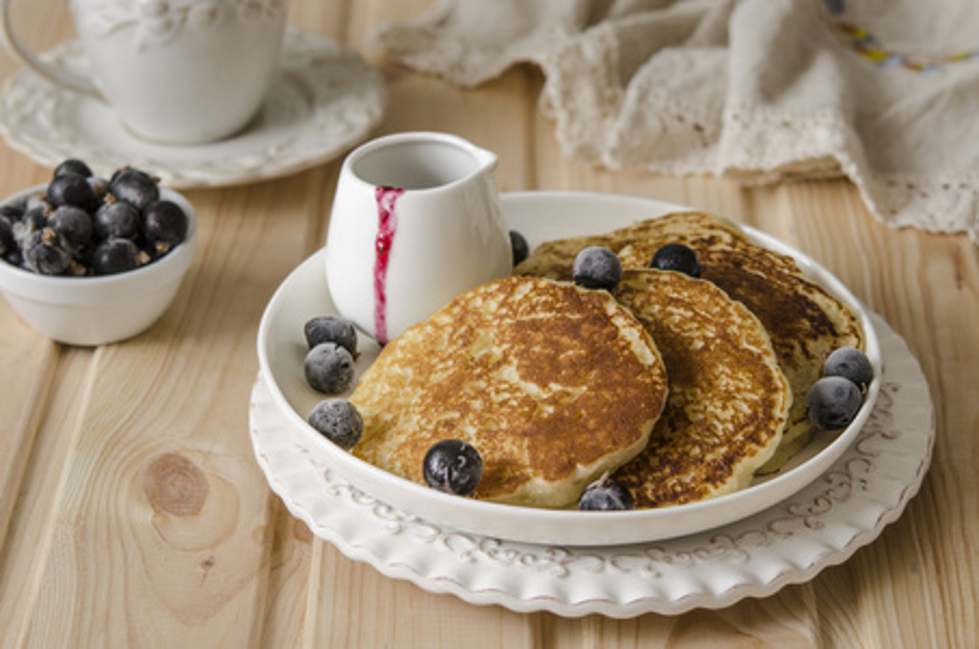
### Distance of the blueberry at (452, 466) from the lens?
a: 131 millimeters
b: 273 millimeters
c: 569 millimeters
c

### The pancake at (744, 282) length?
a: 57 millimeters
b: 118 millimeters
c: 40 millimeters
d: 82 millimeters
b

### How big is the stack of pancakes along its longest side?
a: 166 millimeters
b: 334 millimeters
a

